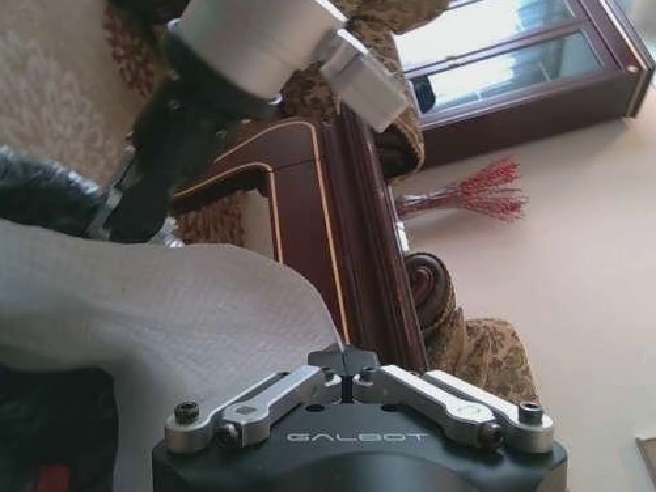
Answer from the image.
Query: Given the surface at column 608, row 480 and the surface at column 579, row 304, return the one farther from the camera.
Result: The surface at column 579, row 304
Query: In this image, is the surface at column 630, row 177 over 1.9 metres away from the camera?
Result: Yes
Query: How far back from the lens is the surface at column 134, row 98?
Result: 1.17 metres
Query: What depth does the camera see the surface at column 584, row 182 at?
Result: 3.05 metres
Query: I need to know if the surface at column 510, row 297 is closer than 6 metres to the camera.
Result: Yes
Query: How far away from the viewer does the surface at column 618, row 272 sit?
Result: 2.78 metres
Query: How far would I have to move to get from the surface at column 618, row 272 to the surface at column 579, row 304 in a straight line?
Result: 0.28 metres
